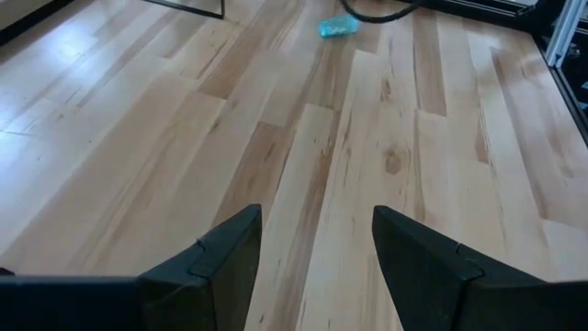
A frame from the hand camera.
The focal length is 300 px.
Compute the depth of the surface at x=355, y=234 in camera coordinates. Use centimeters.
Approximately 26.5 cm.
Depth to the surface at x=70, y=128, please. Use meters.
Approximately 0.292 m.
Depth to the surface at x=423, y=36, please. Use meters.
Approximately 0.495 m.
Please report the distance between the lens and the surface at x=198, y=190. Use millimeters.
Approximately 271 mm.
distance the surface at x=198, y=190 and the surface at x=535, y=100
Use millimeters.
Approximately 474 mm.
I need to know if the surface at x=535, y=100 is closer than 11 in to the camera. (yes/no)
No.
